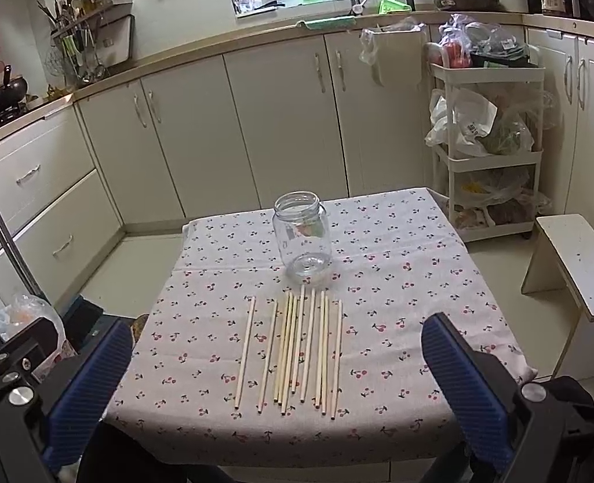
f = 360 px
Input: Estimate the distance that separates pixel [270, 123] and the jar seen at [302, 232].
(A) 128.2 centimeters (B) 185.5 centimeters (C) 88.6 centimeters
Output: C
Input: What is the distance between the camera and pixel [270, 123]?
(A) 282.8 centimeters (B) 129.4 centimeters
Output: B
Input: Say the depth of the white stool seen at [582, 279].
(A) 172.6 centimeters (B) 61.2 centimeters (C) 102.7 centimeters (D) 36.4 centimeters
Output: B
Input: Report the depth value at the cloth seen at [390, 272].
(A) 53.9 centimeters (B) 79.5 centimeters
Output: A
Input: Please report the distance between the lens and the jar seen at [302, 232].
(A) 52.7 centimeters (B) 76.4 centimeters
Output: A
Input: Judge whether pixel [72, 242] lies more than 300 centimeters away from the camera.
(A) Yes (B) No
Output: B
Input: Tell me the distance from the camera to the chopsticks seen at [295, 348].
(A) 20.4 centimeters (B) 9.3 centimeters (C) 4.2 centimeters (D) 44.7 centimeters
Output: D
